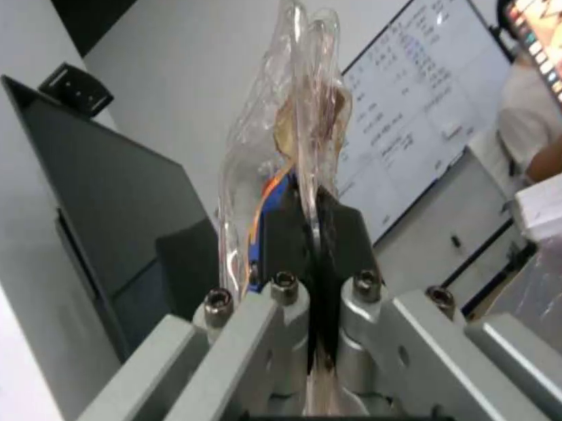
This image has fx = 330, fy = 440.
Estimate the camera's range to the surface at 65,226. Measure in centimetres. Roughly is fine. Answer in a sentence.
The range from the camera to the surface at 65,226 is 77 centimetres.
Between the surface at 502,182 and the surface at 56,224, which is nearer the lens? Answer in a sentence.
In the comparison between the surface at 56,224 and the surface at 502,182, the closer to the camera is the surface at 56,224.
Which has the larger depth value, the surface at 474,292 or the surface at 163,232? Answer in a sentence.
In terms of distance to the camera, between the surface at 474,292 and the surface at 163,232 the larger belongs to the surface at 474,292.
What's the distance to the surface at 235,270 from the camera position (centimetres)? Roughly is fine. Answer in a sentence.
In camera coordinates, the surface at 235,270 has a depth of 15 centimetres.
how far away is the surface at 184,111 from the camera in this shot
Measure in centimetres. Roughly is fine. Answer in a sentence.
The z-distance from the camera to the surface at 184,111 is 311 centimetres.
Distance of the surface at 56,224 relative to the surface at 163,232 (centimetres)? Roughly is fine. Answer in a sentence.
The estimated distance from the surface at 56,224 to the surface at 163,232 is 29 centimetres.
